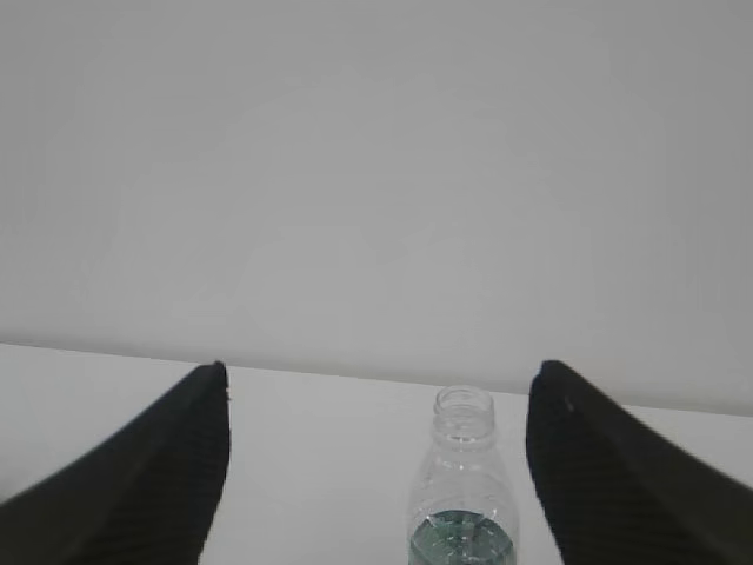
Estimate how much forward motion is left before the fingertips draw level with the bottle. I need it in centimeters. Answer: 10.4 cm
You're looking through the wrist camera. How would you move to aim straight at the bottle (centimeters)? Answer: 4.4 cm right, 14.9 cm down
